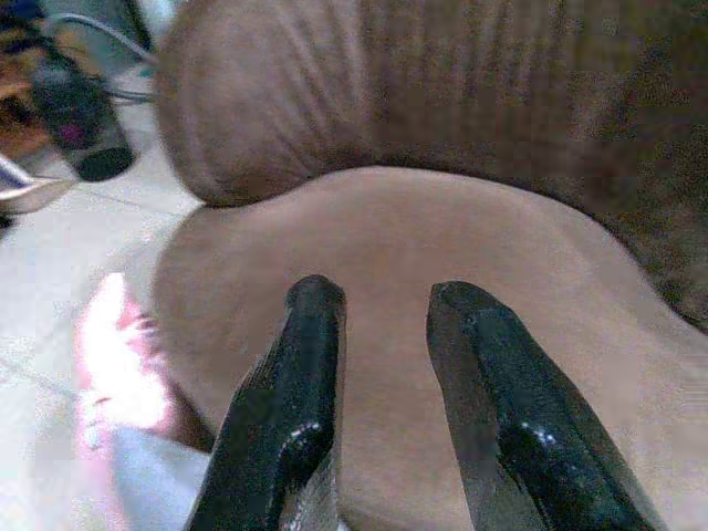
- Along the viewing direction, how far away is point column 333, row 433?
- That's 6.0cm.
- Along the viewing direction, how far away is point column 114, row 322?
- That's 58.6cm.
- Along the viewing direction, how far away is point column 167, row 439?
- That's 47.3cm.
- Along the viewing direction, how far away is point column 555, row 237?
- That's 58.4cm.
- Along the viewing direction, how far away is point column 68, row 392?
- That's 90.1cm.
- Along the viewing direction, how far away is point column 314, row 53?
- That's 64.3cm.
